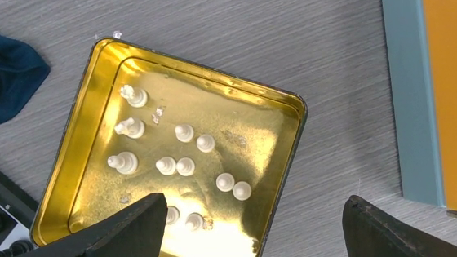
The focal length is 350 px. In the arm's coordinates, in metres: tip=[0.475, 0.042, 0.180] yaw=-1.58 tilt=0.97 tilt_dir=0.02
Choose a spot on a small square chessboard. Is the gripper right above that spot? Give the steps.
Small square chessboard: pixel (4, 202)
Spot straight below the gripper: (262, 198)
Gap right in the picture ≈ -0.222 m
Gap up in the picture ≈ -0.004 m
Picture right, in the arm's axes = (cos(yaw), sin(yaw)) = (cos(-1.58), sin(-1.58)) = (-0.009, -1.000)
Picture up, in the arm's axes = (-sin(yaw), cos(yaw)) = (1.000, -0.009)
Move = gap right × picture right + gap up × picture up = -0.222 × (-0.009, -1.000) + (-0.004) × (1.000, -0.009) = (-0.002, 0.222) m
Target = tip + move = (0.475, 0.042) + (-0.002, 0.222) = (0.473, 0.264) m
Distance to move = √((-0.002)² + 0.222²) = 0.222 m
Lined up (within 0.02 m)? 0.222 ≥ 0.02, so no
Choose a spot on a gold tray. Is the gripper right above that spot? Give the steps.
Gold tray: pixel (249, 114)
Spot straight below the gripper: (262, 198)
Gap right in the picture ≈ -0.012 m
Gap up in the picture ≈ 0.074 m
Picture right, in the arm's axes = (cos(yaw), sin(yaw)) = (cos(-1.58), sin(-1.58)) = (-0.009, -1.000)
Picture up, in the arm's axes = (-sin(yaw), cos(yaw)) = (1.000, -0.009)
Move = gap right × picture right + gap up × picture up = -0.012 × (-0.009, -1.000) + 0.074 × (1.000, -0.009) = (0.074, 0.011) m
Target = tip + move = (0.475, 0.042) + (0.074, 0.011) = (0.549, 0.053) m
Distance to move = √(0.074² + 0.011²) = 0.075 m
Lined up (within 0.02 m)? 0.075 ≥ 0.02, so no
